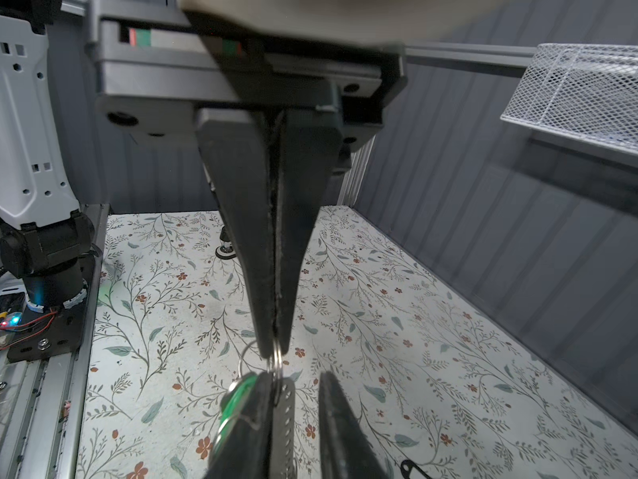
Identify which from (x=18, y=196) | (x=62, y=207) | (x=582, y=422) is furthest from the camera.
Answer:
(x=582, y=422)

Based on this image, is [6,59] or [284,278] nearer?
[284,278]

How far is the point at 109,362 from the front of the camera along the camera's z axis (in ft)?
1.087

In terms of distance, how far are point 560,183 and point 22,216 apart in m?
0.826

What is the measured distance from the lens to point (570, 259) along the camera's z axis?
0.533 meters

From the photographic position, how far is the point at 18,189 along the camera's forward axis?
267 mm

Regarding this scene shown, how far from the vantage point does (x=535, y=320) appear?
587 mm

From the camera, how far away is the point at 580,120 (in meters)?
0.412

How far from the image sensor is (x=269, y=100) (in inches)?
3.09

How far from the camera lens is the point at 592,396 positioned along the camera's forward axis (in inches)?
20.51

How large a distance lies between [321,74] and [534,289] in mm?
671

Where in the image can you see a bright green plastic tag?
[237, 398]

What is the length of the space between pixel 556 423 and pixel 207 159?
23.65 inches

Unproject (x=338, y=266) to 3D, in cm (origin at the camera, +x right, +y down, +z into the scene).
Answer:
(4.1, 6.0, 64.1)

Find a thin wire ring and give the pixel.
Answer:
[278,361]

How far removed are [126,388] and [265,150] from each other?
37.5 cm

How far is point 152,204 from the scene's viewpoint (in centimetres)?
66.6

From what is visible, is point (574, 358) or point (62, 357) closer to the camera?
point (62, 357)

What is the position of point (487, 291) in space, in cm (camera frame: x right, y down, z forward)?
(38.6, 11.3, 65.8)
